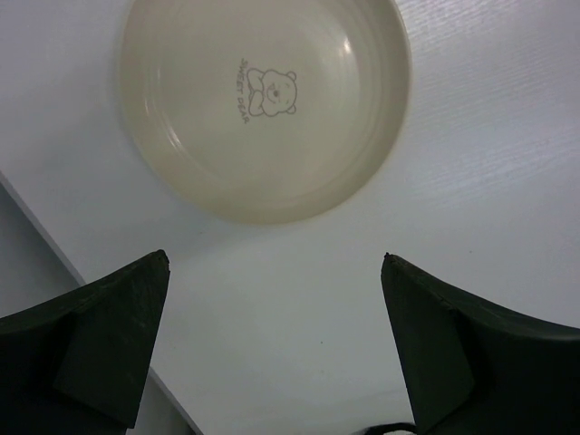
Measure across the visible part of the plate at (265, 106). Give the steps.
Real size ≈ 20.0 cm
Edge pixels: (124, 111), (405, 111)
Apparent size = 405 - 124 = 281 px
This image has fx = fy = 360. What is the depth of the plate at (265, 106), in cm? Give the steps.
Distance = focal length * real size / apparent size = 360 * 20.0 / 281 = 25.6 cm
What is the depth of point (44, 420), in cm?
7.5
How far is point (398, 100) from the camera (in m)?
0.254
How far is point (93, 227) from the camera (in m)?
0.307
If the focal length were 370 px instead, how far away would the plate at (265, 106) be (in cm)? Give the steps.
Distance = focal length * real size / apparent size = 370 * 20.0 / 281 = 26.3 cm
